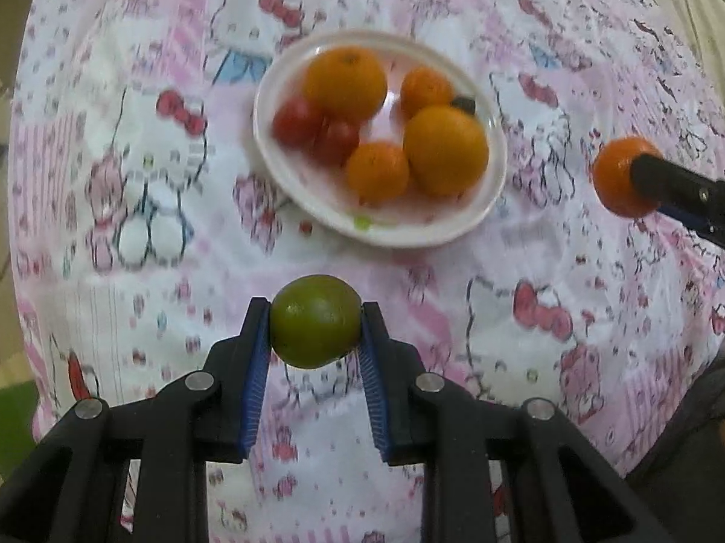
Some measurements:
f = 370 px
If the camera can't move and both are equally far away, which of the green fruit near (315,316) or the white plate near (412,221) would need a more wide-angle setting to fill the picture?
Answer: The white plate
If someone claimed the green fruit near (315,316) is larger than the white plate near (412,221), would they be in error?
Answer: Yes
